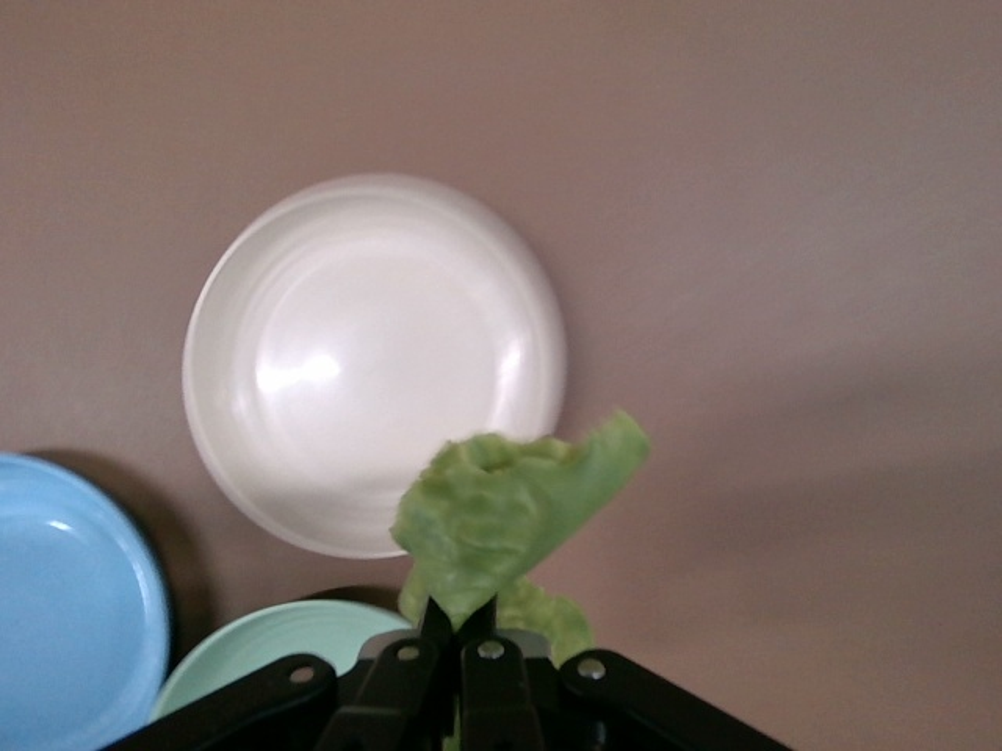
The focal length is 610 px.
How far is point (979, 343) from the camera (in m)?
0.329
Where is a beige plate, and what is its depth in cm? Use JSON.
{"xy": [374, 363], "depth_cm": 34.0}
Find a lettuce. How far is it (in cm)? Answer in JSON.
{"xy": [511, 517], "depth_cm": 12.9}
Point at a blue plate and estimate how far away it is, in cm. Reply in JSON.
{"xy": [64, 596], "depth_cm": 34.5}
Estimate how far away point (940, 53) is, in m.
0.330
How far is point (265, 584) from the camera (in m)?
0.348
